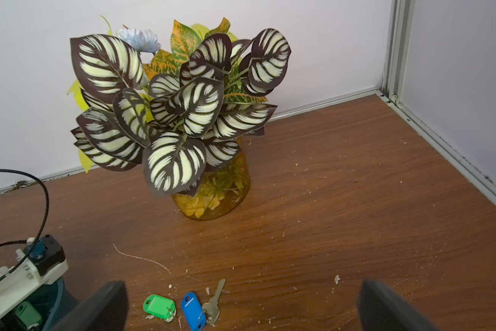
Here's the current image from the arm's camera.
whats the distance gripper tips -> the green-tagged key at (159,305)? The Euclidean distance from the gripper fingertips to the green-tagged key at (159,305) is 30.0 centimeters.
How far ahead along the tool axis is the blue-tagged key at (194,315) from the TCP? Only counting the approach direction, the blue-tagged key at (194,315) is forward of the fingertip plane by 13.7 centimeters.
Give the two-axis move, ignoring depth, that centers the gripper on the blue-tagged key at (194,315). Centering the claw on the blue-tagged key at (194,315) means moving it 5.1 centimeters to the left and 22.6 centimeters down.
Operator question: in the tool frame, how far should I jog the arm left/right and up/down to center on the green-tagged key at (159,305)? The in-plane displacement from the gripper axis to the green-tagged key at (159,305) amounts to 10.2 centimeters to the left and 23.5 centimeters down.
